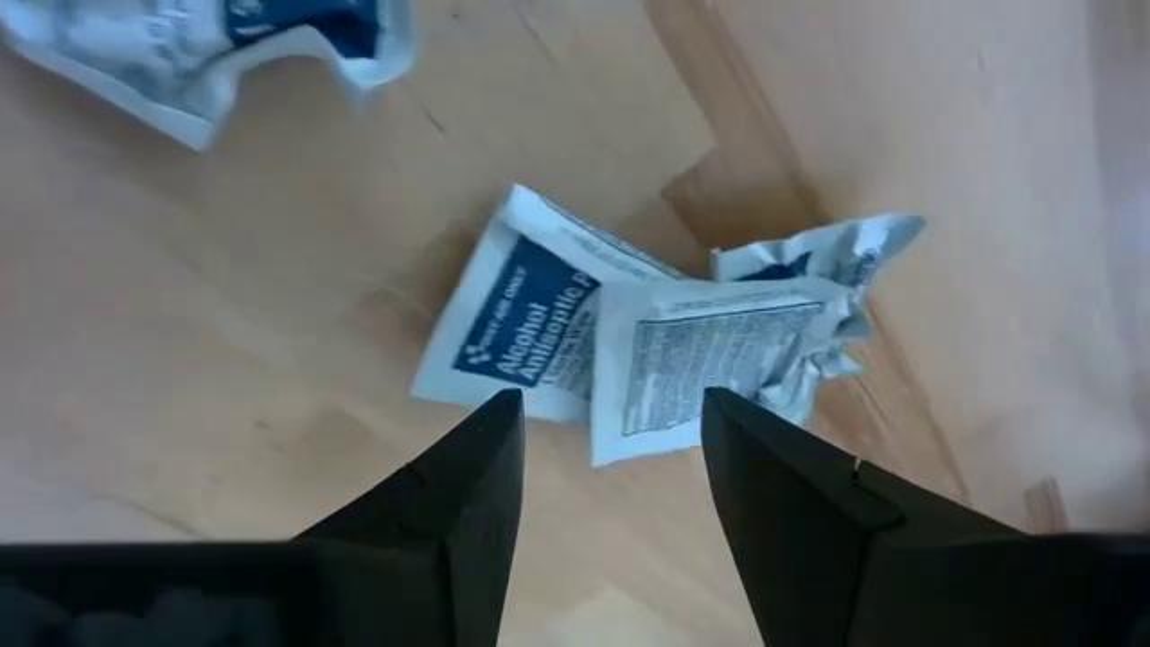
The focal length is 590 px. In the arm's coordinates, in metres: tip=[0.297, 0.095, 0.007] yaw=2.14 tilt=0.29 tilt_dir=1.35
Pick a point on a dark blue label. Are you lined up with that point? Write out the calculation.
Dark blue label: at (541, 290)
Spot straight below the gripper: (613, 386)
Gap right in the picture: about -0.014 m
Gap up in the picture: about 0.022 m
Picture right, in the arm's axes = (cos(yaw), sin(yaw)) = (cos(2.14), sin(2.14)) = (-0.539, 0.842)
Picture up, in the arm's axes = (-sin(yaw), cos(yaw)) = (-0.842, -0.539)
Move = gap right * picture right + gap up * picture up = -0.014 * (-0.539, 0.842) + 0.022 * (-0.842, -0.539) = (-0.011, -0.024) m
New position = tip + move = (0.297, 0.095) + (-0.011, -0.024) = (0.286, 0.071) m
Length of the move = sqrt((-0.011)^2 + (-0.024)^2) = 0.026 m
Lined up (within 0.02 m)? 0.026 >= 0.02, so no
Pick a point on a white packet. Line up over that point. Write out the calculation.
White packet: at (157, 54)
Spot straight below the gripper: (613, 386)
Gap right in the picture: about -0.063 m
Gap up in the picture: about 0.064 m
Picture right, in the arm's axes = (cos(yaw), sin(yaw)) = (cos(2.14), sin(2.14)) = (-0.539, 0.842)
Picture up, in the arm's axes = (-sin(yaw), cos(yaw)) = (-0.842, -0.539)
Move = gap right * picture right + gap up * picture up = -0.063 * (-0.539, 0.842) + 0.064 * (-0.842, -0.539) = (-0.020, -0.088) m
New position = tip + move = (0.297, 0.095) + (-0.020, -0.088) = (0.277, 0.007) m
Length of the move = sqrt((-0.020)^2 + (-0.088)^2) = 0.090 m
Lined up before the move (within 0.02 m)? 0.090 >= 0.02, so no
